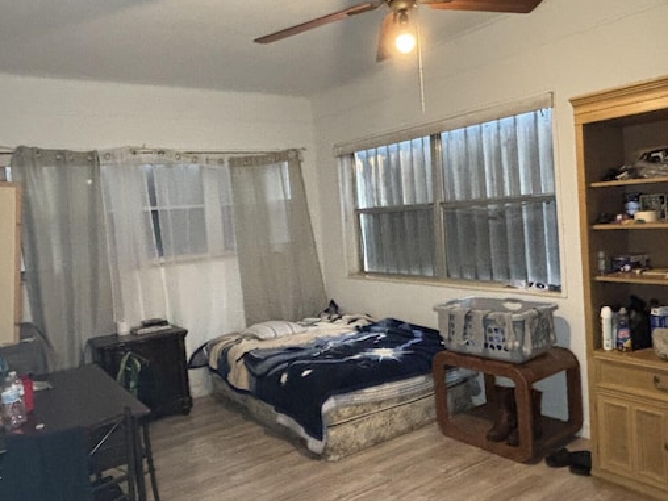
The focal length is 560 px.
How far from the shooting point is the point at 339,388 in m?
3.30

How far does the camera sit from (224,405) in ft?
14.6

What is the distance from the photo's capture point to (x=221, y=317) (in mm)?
4871

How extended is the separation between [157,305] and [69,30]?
2.17 metres

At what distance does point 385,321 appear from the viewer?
14.9 ft

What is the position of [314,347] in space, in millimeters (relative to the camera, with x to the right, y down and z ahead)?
(-137, 698, 4034)

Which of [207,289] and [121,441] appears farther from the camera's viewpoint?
[207,289]

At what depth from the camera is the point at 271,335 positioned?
439cm

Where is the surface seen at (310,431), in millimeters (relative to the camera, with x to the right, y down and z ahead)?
(-136, 1069, 3319)

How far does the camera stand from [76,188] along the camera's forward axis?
162 inches

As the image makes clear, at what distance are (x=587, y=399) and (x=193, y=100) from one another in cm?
369

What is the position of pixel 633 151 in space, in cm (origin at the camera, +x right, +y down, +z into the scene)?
(158, -52, 298)

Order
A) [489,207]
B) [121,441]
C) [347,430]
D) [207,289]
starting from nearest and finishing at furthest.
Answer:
1. [121,441]
2. [347,430]
3. [489,207]
4. [207,289]

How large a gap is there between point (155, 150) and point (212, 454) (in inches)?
93.7

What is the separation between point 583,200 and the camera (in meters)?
2.75

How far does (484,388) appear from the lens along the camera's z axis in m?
3.91

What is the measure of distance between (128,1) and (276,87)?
2.15 m

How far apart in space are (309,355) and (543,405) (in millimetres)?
1544

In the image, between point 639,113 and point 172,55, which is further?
point 172,55

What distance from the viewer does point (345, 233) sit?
5.19 meters

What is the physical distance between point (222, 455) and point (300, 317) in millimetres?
1811

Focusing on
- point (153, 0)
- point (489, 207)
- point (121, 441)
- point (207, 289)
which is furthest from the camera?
point (207, 289)

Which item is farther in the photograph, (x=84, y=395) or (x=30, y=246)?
(x=30, y=246)
